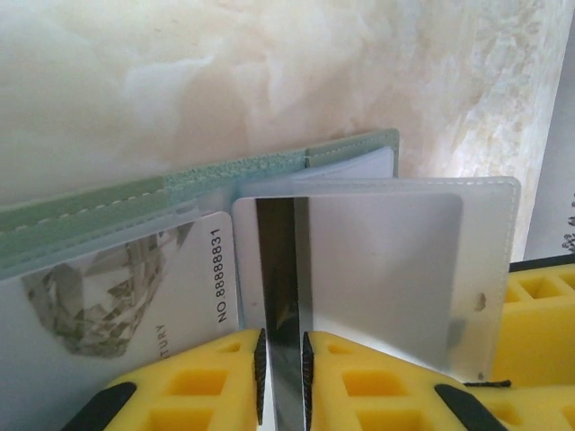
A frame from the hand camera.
- From the viewpoint of someone looking back toward the camera, is the printed card near (135, 287) left of the frosted sleeve leaf near (377, 269)?
= no
- Name the side of the printed card near (135, 287) where the frosted sleeve leaf near (377, 269) isn't, right or left.
= left
